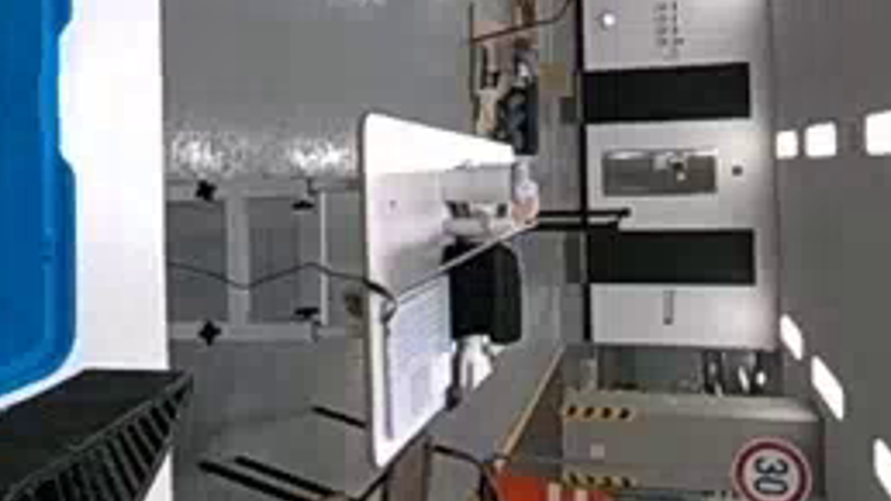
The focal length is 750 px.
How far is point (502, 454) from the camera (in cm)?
543.2
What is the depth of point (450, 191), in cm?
162.9
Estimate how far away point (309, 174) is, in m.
2.63
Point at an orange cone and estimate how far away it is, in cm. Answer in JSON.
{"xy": [533, 495], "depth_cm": 470.4}
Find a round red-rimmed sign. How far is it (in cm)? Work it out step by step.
Pixel: (771, 464)
Edges: (733, 476), (809, 476)
Apparent span = 809 - 733 = 76 px
Physical span ≈ 45.4 cm
Distance = focal length · physical span / apparent span = 750 · 45.4 / 76 = 448.0 cm
